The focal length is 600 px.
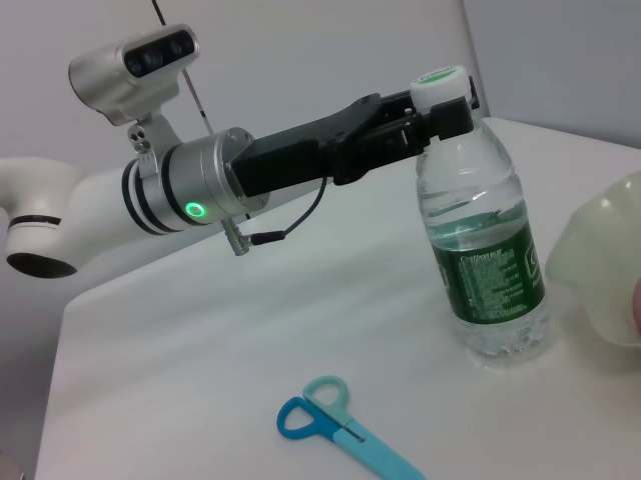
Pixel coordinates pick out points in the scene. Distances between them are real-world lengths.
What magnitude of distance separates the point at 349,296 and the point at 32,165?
26.0 centimetres

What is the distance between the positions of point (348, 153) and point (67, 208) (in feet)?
0.708

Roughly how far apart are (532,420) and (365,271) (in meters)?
0.232

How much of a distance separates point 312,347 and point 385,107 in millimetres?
196

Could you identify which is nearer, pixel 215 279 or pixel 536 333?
pixel 536 333

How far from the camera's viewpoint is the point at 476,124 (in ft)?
1.094

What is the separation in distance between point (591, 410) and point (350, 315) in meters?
0.203

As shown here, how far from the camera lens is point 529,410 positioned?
337mm

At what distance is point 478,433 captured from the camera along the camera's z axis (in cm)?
33.5

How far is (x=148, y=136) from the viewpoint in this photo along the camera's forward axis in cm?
40.5

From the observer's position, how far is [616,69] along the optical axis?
23.34 inches

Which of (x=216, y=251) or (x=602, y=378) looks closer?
(x=602, y=378)

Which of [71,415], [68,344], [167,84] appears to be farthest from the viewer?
[68,344]

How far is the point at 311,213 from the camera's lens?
703 mm

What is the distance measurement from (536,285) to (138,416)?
300mm

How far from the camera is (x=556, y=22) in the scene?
635 millimetres

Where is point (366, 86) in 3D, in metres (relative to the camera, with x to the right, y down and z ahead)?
(0.050, -0.201, 0.784)

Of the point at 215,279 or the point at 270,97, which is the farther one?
the point at 270,97

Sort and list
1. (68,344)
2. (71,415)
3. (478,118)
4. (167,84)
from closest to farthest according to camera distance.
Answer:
1. (478,118)
2. (167,84)
3. (71,415)
4. (68,344)

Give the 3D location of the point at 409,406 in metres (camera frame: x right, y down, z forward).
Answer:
(0.050, 0.101, 0.371)

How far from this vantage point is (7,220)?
69.2 cm

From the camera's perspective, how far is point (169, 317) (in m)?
0.586

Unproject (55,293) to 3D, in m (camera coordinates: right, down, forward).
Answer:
(-0.328, 0.063, 0.738)
